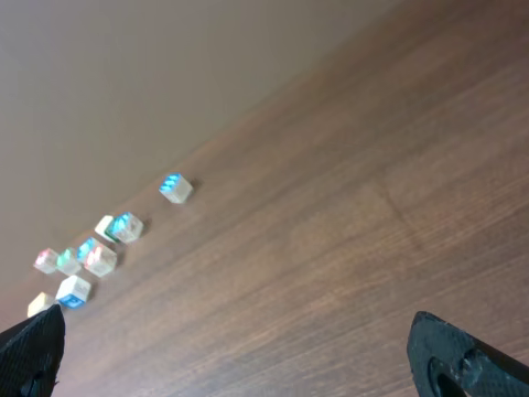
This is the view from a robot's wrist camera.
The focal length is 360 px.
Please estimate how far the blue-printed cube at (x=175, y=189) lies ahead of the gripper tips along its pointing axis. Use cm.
Close to 39.5 centimeters.
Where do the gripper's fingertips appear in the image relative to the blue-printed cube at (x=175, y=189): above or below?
The gripper's fingertips appear below the blue-printed cube at (x=175, y=189) in the image.
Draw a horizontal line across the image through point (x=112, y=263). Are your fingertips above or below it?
In the image, the fingertips are below point (x=112, y=263).
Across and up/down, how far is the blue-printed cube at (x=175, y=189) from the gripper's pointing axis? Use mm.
Go 90 millimeters to the left and 129 millimeters down.
